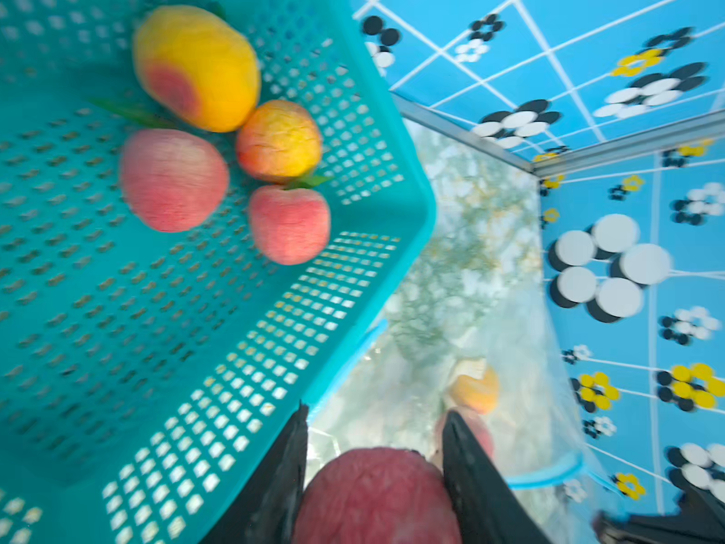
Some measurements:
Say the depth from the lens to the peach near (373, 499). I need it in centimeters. Roughly 7.9 cm.
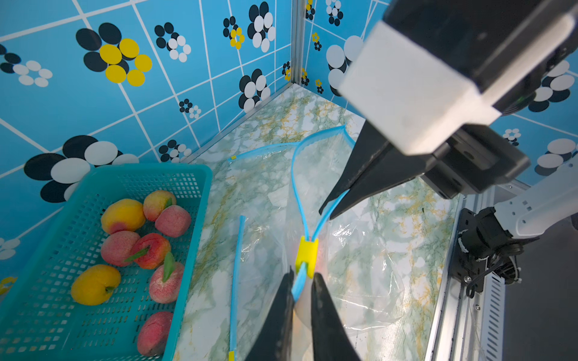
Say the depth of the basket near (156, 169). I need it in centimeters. Roughly 46.3 cm.
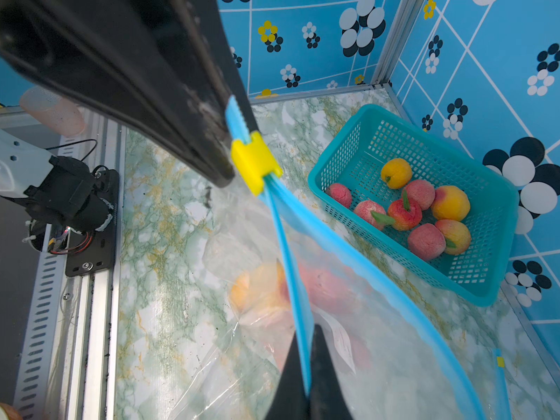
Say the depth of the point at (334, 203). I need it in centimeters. Roughly 42.5 cm.
